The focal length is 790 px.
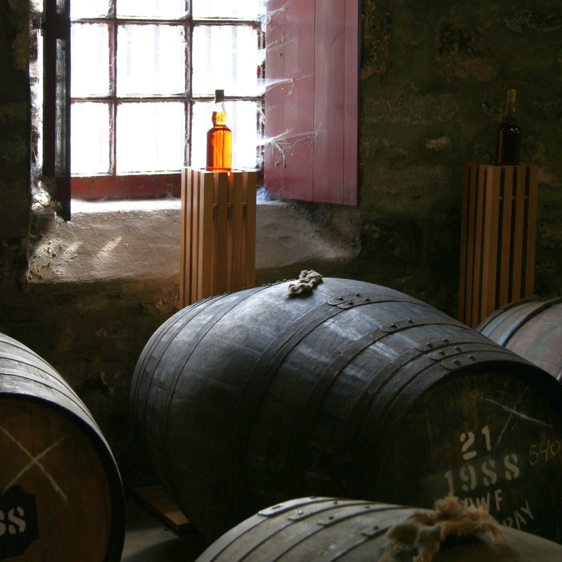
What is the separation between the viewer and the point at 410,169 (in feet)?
10.7

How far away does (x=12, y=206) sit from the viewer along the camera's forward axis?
270 centimetres

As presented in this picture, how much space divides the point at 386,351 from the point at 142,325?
1.40m

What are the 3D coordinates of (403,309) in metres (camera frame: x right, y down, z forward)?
(0.31, 0.07, 2.00)

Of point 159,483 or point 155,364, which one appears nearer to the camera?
point 155,364

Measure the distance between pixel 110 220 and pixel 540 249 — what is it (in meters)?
1.83

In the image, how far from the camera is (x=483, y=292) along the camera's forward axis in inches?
119

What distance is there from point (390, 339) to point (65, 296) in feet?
4.70

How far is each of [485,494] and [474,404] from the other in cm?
20

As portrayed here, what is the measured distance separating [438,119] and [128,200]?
133 centimetres

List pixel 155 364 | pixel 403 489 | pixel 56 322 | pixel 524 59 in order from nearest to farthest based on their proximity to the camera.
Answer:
pixel 403 489 → pixel 155 364 → pixel 56 322 → pixel 524 59

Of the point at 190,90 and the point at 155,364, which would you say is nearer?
the point at 155,364

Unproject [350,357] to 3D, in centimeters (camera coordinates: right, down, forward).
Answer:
(16, 17, 180)

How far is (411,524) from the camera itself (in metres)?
1.05

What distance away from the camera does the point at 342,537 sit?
1.14m

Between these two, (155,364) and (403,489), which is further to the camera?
(155,364)

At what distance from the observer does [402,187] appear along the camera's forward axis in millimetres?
3244

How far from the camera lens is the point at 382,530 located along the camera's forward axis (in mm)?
1132

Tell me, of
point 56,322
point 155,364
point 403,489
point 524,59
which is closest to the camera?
point 403,489

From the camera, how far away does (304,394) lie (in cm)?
178

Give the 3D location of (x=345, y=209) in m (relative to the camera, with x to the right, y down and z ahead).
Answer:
(0.27, -0.30, 3.27)

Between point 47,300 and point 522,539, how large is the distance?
209cm

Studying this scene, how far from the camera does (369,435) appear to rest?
1646 millimetres
